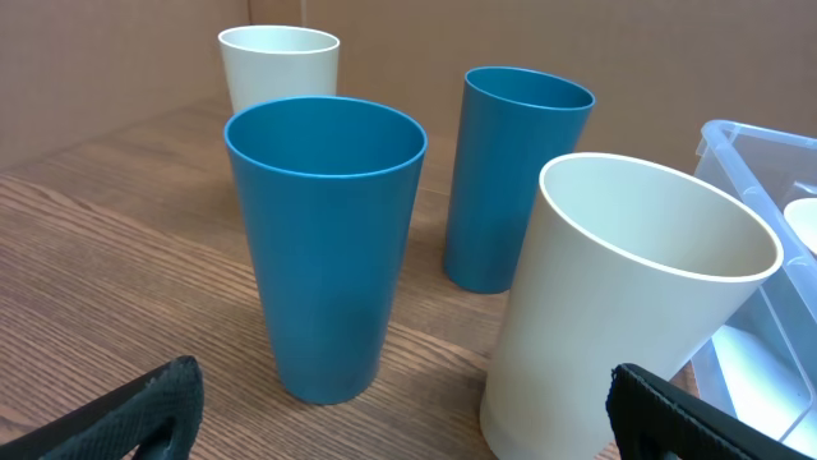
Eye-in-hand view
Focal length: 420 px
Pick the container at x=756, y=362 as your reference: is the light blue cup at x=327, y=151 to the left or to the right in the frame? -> left
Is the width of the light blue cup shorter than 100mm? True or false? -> True
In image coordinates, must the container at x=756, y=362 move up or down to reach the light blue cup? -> up
